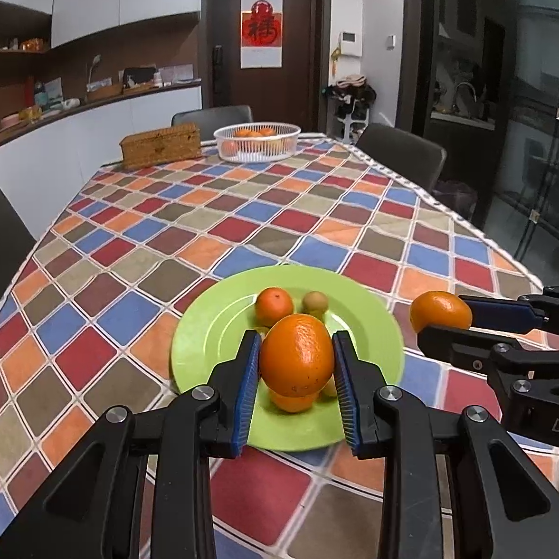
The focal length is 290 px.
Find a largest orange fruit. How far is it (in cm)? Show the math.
Position in the image: (298, 349)
Endpoints: (259, 355), (333, 355)
Size in the image = 333 - 259 = 74 px
Real size: about 2.8 cm
Distance from the camera = focal length * real size / size in the image = 290 * 2.8 / 74 = 11.0 cm
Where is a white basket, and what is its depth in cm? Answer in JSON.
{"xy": [279, 146], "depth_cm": 78.6}
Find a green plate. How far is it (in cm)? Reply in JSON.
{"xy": [210, 330], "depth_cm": 27.9}
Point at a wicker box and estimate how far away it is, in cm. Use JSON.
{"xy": [179, 142], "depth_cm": 77.8}
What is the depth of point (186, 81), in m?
1.611
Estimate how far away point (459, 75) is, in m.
2.057
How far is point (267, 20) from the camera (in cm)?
167.9
